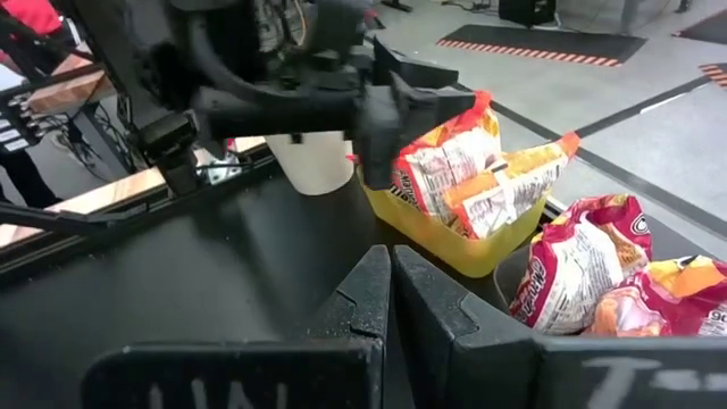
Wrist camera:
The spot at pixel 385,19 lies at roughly 428 centimetres from the camera.
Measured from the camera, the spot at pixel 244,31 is 23 centimetres away.
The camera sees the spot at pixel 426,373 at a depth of 7 centimetres.
